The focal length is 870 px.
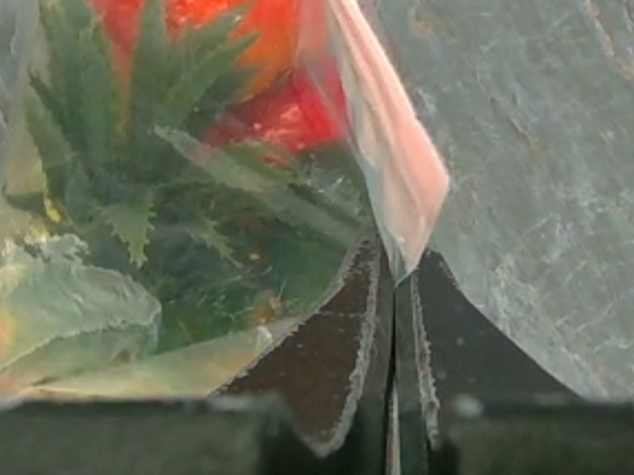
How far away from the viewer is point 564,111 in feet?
1.859

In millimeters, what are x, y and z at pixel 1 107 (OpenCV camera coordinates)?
(-160, -68, 454)

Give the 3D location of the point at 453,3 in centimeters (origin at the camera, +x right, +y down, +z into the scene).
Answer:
(9.4, -16.0, 57.3)

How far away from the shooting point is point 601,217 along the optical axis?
1.778 ft

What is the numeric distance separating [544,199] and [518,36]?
0.409 ft

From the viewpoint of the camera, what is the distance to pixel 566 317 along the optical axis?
1.665 feet

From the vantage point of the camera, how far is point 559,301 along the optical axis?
1.672ft

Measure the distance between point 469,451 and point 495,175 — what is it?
506 millimetres

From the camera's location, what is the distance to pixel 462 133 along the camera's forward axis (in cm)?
53.4

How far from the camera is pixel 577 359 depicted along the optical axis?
49.9 cm

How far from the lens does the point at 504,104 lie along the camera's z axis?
553 mm

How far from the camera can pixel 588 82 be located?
0.583 m

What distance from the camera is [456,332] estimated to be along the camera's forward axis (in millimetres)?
99

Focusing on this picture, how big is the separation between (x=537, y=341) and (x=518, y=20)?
0.230m

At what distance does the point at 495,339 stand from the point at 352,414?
0.028 m

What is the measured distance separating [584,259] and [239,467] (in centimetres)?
51.9

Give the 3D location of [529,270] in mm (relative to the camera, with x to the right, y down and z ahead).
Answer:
(127, 20, 511)
